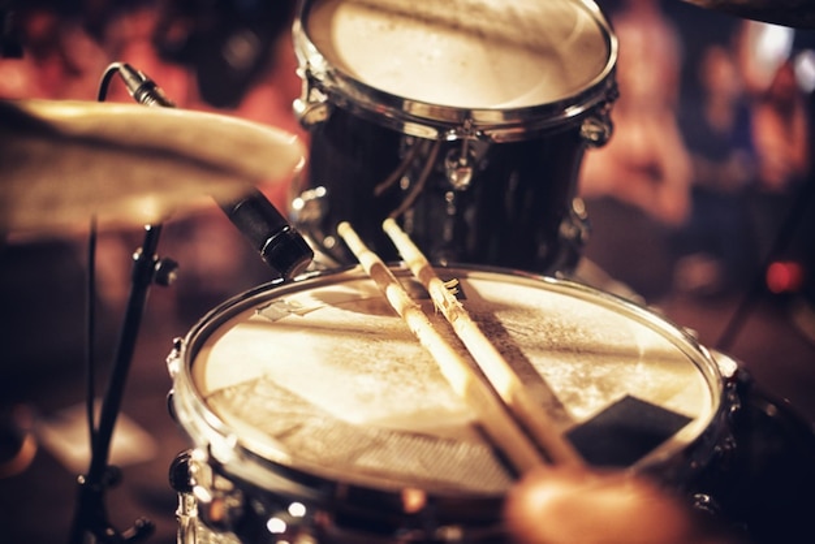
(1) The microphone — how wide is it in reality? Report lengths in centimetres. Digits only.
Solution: 2.7
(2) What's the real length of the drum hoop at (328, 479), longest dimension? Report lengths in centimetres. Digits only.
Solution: 35.1
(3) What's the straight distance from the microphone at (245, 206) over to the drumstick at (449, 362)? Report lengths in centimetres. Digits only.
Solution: 19.3
